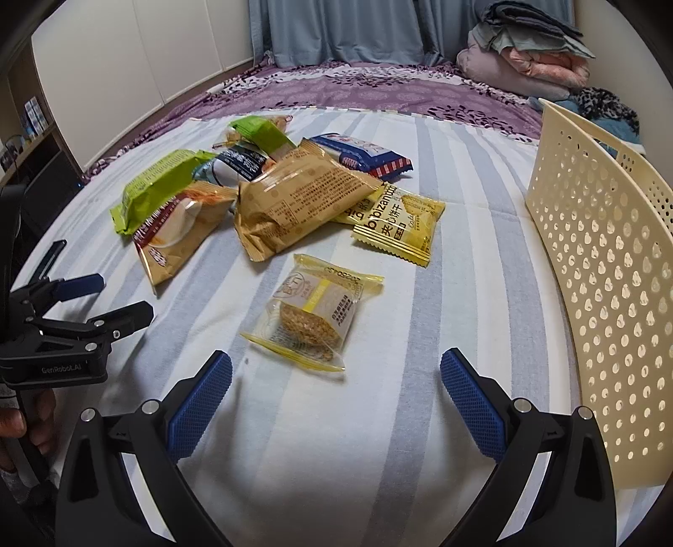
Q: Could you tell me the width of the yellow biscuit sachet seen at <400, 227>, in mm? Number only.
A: 47
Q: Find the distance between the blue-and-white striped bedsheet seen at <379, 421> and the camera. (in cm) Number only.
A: 10.7
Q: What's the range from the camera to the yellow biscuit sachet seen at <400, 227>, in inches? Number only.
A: 6.6
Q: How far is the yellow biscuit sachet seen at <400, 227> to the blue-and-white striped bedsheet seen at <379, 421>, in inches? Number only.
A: 4.7
